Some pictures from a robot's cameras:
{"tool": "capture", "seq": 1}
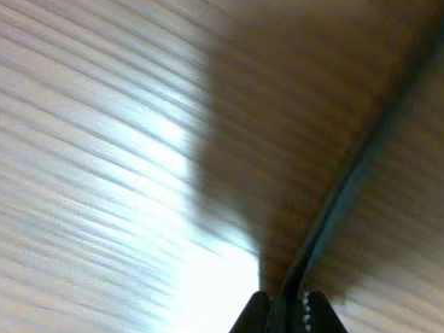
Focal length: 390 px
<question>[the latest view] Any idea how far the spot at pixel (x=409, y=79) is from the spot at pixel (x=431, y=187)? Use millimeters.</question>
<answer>24 mm</answer>
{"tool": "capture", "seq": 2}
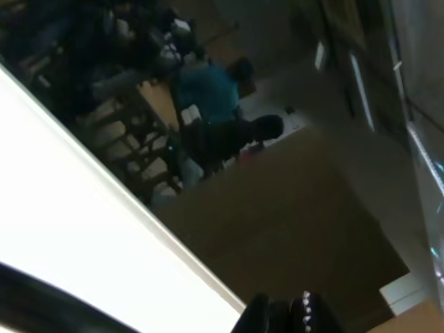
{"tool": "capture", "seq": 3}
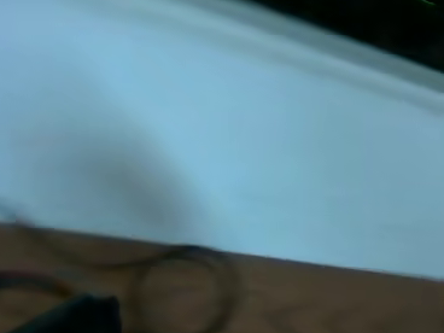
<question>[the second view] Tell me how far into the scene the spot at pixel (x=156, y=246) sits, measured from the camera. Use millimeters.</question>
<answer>617 mm</answer>
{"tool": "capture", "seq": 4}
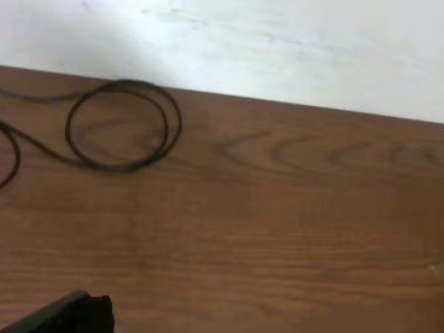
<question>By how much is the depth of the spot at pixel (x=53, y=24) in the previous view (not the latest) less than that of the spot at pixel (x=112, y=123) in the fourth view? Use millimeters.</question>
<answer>208 mm</answer>
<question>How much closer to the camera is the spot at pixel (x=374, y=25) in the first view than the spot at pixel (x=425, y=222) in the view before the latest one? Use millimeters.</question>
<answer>505 mm</answer>
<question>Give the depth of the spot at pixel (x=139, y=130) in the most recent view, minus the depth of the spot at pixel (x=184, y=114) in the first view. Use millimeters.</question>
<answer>511 mm</answer>
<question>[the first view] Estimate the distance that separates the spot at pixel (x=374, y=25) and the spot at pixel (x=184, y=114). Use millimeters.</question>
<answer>41 mm</answer>
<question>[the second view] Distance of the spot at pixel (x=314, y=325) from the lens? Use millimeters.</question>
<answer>73 mm</answer>
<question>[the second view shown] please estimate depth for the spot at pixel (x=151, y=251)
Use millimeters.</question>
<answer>619 mm</answer>
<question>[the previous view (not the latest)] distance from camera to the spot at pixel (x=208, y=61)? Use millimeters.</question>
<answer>398 mm</answer>
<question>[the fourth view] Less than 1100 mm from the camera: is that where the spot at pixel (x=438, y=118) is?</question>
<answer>yes</answer>
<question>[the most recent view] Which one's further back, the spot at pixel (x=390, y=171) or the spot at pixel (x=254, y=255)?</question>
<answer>the spot at pixel (x=390, y=171)</answer>
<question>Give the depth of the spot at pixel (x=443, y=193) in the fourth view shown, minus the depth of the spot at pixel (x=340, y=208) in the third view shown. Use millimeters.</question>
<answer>133 mm</answer>
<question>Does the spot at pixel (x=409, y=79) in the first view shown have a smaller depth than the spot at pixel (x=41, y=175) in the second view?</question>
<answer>yes</answer>
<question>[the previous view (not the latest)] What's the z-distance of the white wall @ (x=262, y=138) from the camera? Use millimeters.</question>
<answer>464 mm</answer>
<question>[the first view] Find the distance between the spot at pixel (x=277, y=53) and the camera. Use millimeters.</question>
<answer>75 mm</answer>
